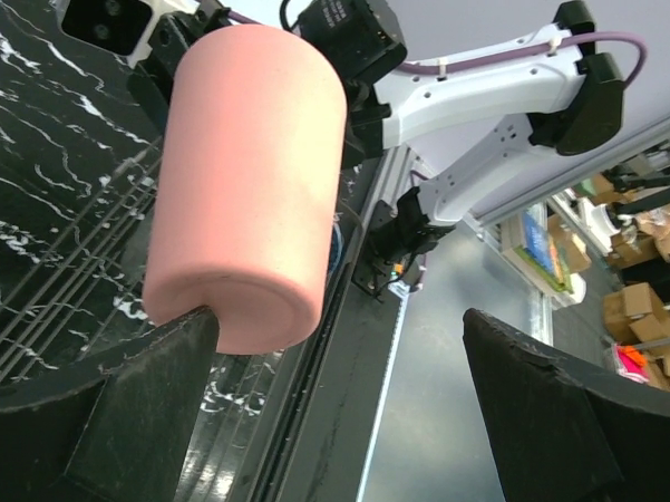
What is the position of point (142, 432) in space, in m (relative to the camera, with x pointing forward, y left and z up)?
(0.097, 0.043, -0.041)

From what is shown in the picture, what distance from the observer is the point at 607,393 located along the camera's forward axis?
0.08 meters

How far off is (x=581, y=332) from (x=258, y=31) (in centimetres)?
320.5

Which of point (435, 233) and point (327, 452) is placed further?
point (435, 233)

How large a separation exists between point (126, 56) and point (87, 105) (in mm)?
293

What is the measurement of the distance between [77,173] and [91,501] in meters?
0.49

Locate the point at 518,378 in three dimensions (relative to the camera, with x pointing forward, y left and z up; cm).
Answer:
(10.3, -4.4, -3.1)

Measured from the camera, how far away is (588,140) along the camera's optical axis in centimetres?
41.9

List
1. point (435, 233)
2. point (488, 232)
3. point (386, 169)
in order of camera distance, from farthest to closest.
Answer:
point (488, 232) → point (386, 169) → point (435, 233)

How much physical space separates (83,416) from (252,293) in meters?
0.07

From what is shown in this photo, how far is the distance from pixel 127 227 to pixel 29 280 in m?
0.11

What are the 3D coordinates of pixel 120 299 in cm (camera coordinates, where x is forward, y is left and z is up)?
(45.5, 22.4, -5.1)

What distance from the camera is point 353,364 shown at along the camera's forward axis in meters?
0.61

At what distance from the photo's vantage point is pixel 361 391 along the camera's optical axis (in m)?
0.60

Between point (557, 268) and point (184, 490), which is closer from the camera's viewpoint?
point (184, 490)

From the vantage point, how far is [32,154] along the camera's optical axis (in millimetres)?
460

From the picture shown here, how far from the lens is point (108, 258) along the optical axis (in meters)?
0.46

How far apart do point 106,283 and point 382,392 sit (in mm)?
391

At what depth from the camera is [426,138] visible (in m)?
0.94

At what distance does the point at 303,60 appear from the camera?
0.621 feet

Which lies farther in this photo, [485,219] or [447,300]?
[485,219]

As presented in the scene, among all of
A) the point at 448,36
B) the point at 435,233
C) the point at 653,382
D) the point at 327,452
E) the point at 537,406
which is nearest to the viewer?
the point at 537,406

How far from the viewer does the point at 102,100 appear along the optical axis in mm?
536
